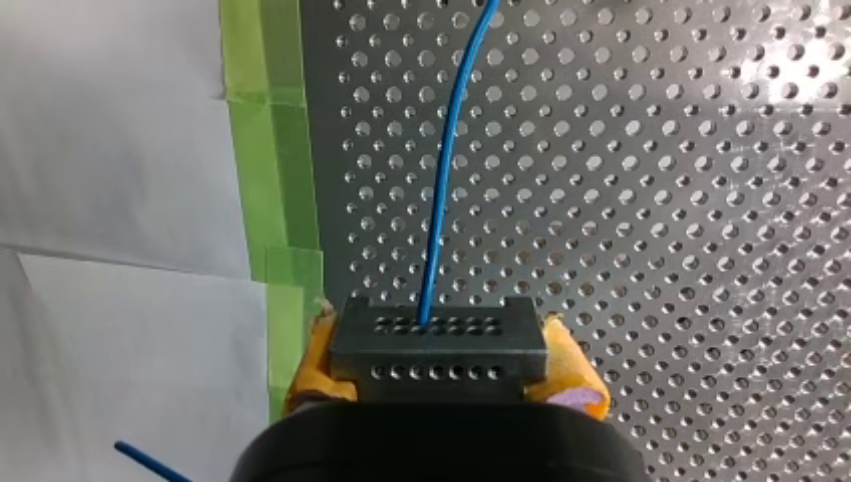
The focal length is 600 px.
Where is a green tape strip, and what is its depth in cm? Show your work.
Location: (271, 151)
Endpoints: (244, 211), (314, 204)
Size in the image = sqrt((314 - 244)**2 + (211 - 204)**2) = 70 px
True size ~ 4.8 cm
Depth = focal length * true size / size in the image = 600 * 4.8 / 70 = 41.1 cm
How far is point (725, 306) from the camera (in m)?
0.374
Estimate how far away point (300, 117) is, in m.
0.375
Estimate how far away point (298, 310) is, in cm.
41.8
